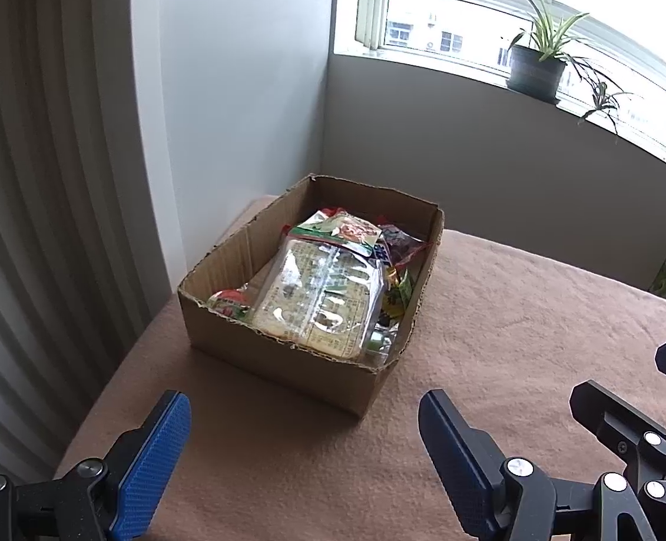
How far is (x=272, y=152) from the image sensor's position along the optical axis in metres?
0.54

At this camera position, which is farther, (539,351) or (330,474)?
(539,351)

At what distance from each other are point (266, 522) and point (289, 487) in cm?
2.8

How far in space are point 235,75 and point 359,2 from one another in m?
1.19

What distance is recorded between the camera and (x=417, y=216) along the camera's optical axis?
0.41 meters

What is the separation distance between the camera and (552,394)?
271mm

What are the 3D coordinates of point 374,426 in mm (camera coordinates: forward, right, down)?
(239, 31, 110)

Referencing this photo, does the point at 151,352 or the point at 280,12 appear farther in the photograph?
the point at 280,12

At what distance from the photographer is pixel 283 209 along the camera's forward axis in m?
0.38

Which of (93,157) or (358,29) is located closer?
(93,157)

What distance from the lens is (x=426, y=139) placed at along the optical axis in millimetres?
801

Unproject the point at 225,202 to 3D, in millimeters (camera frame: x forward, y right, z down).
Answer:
(423, -130, -85)

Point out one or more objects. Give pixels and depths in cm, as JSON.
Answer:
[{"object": "red-green packet", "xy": [341, 227], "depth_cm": 33.3}, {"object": "potted plant", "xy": [542, 59], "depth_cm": 57.1}, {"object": "pink-brown cloth", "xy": [517, 330], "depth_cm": 33.6}, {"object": "open cardboard box", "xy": [217, 283], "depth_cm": 29.7}]

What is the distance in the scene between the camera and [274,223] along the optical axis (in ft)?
1.21

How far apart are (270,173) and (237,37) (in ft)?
0.80

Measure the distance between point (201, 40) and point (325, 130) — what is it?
591 mm

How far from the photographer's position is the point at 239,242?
316 millimetres

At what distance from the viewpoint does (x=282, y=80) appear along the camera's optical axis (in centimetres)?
51.1
